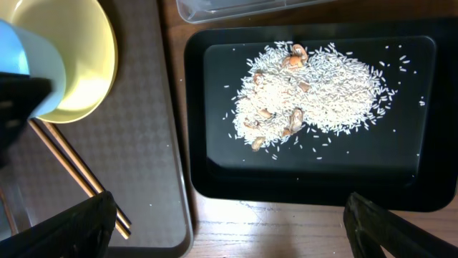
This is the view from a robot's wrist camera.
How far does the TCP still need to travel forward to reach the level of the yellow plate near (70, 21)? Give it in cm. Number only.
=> 25.2
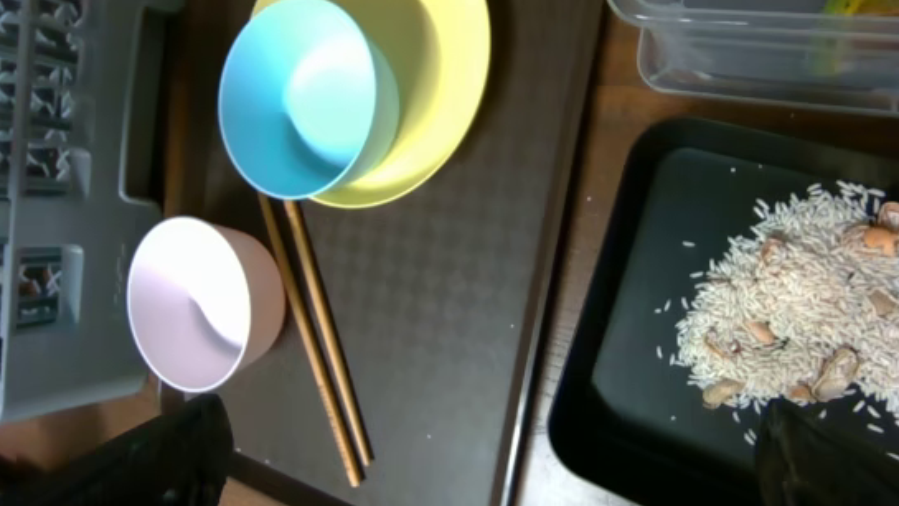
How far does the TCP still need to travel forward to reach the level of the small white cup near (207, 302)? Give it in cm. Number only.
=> 28.4
